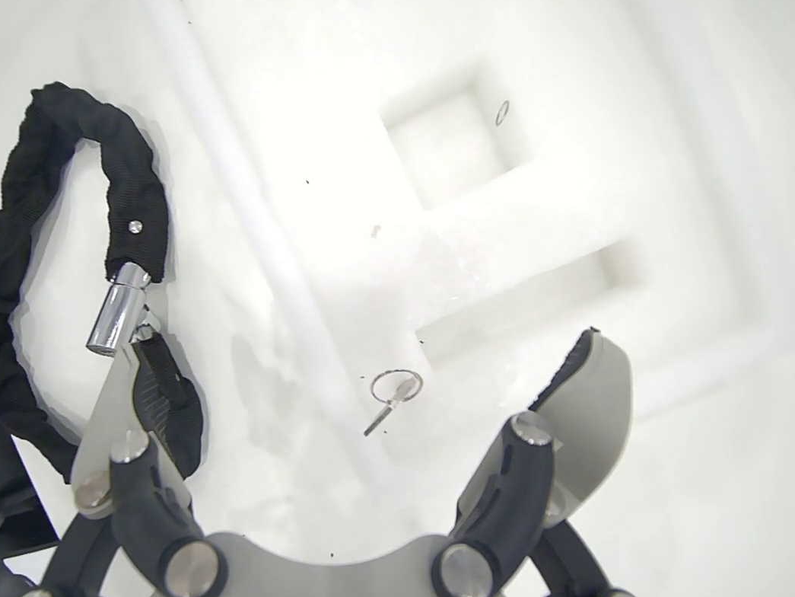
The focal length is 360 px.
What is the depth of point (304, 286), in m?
0.16
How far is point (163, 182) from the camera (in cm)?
20.7
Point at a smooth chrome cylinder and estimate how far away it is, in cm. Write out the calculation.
Pixel: (114, 310)
Opposite edges: (104, 355), (140, 267)
Size in pixels = √((140 - 104)² + (355 - 267)²) = 95 px
Actual size ≈ 4.9 cm
Depth = focal length × actual size / size in pixels = 360 × 4.9 / 95 = 18.6 cm
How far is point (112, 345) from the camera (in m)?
0.17
